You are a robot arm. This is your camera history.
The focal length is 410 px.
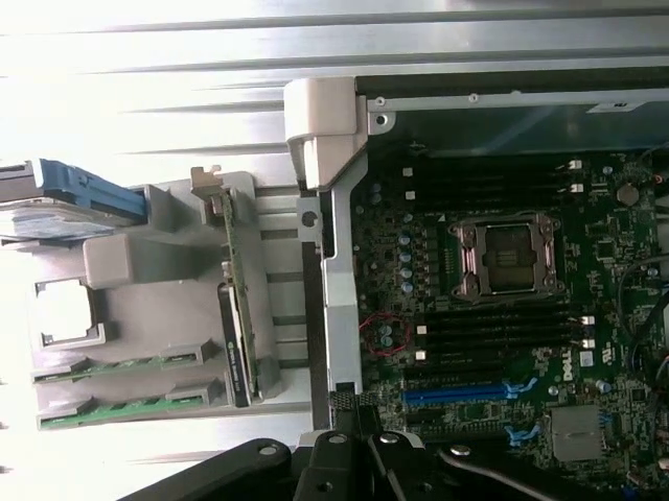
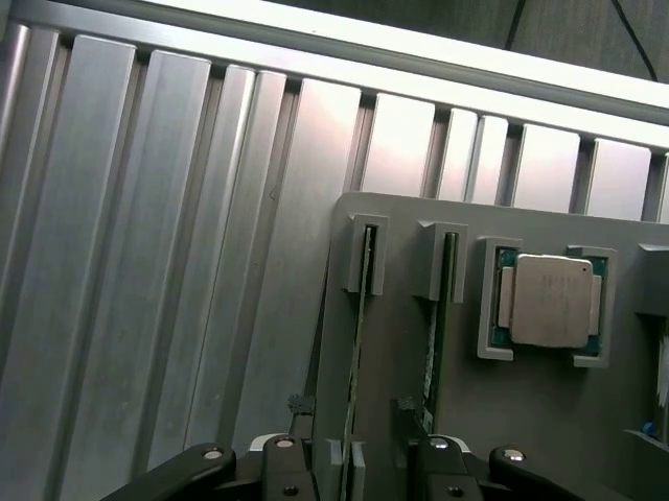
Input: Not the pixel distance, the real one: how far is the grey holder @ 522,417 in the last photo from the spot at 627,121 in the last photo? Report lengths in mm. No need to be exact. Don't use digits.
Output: One hundred sixty-seven millimetres.
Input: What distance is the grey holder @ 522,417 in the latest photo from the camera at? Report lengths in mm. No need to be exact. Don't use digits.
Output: Two hundred four millimetres.
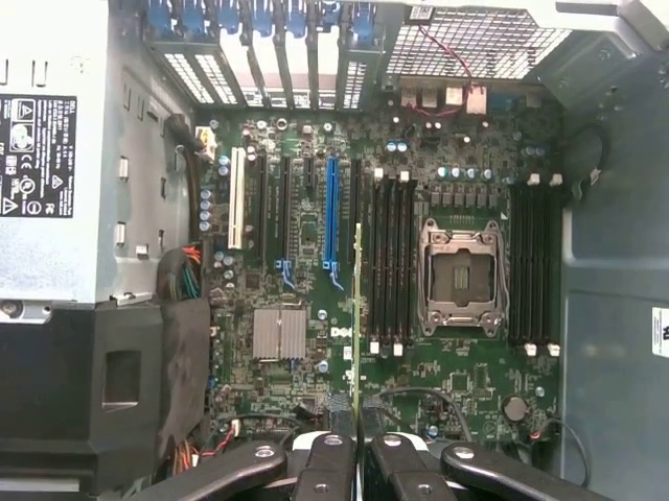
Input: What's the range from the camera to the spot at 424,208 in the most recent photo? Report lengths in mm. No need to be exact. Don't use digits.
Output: Three hundred sixty-six millimetres.
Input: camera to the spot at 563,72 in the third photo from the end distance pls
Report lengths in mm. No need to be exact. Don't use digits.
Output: Two hundred twenty-eight millimetres.
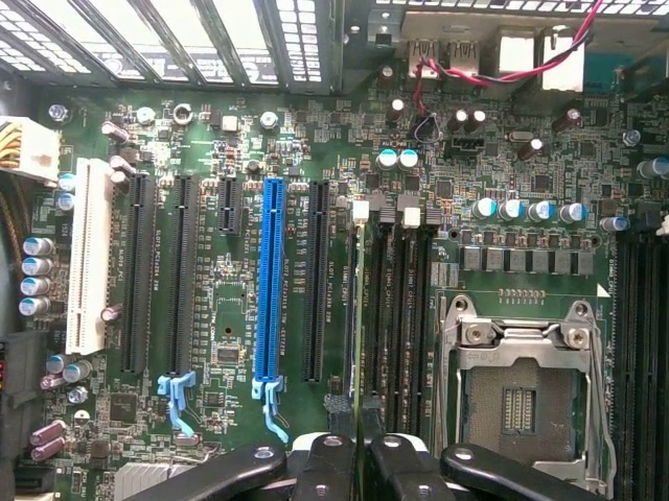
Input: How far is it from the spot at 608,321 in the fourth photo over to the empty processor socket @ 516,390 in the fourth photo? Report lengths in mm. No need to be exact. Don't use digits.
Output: Fifty-five millimetres.
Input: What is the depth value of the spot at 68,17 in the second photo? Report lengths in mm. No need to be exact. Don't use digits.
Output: Two hundred nine millimetres.
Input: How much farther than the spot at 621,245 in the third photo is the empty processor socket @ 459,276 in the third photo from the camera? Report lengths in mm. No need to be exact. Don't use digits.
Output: Sixty-three millimetres.
